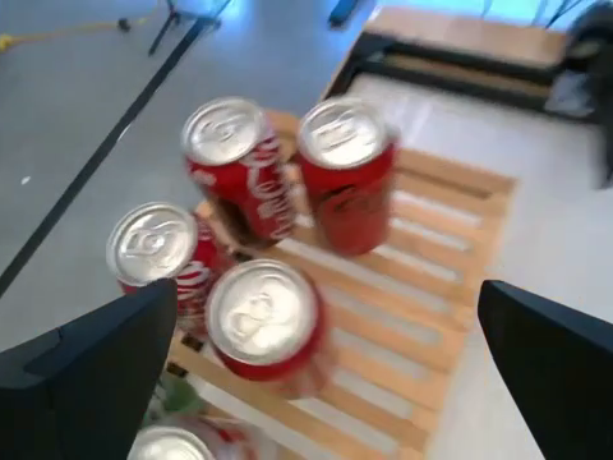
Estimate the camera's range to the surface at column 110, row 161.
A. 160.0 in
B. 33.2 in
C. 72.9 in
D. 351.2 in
C
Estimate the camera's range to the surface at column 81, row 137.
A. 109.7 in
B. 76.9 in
B
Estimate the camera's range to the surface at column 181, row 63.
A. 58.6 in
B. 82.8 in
B
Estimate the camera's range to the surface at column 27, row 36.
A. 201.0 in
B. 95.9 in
B
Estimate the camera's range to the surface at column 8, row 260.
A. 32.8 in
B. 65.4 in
B
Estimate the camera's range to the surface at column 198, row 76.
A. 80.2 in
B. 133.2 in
A
